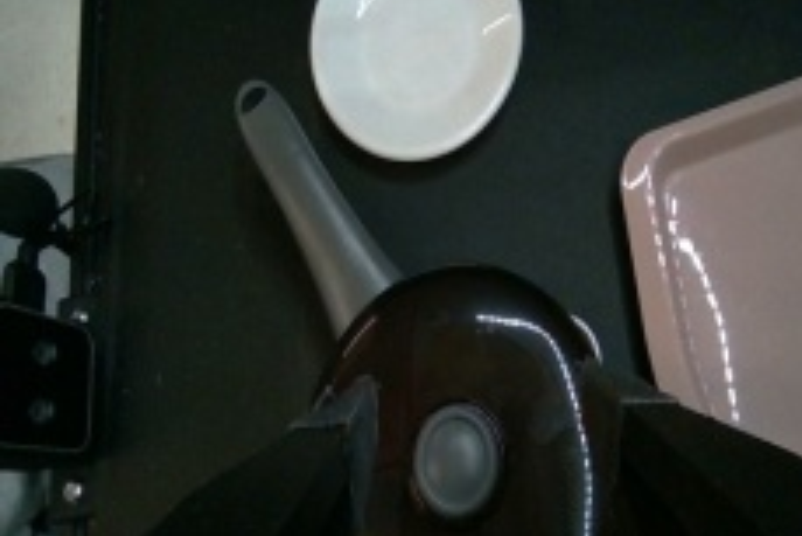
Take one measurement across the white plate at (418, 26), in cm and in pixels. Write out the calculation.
Real span ≈ 10.4 cm
Opposite edges: (313, 38), (520, 38)
Apparent span = 520 - 313 = 207 px
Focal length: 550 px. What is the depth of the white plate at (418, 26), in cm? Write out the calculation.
Depth = focal length · real span / apparent span = 550 · 10.4 / 207 = 27.6 cm
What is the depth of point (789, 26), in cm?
26.5
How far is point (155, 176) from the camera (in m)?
0.279
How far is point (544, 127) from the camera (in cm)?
26.6
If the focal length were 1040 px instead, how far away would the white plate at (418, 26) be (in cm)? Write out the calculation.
Depth = focal length · real span / apparent span = 1040 · 10.4 / 207 = 52.3 cm
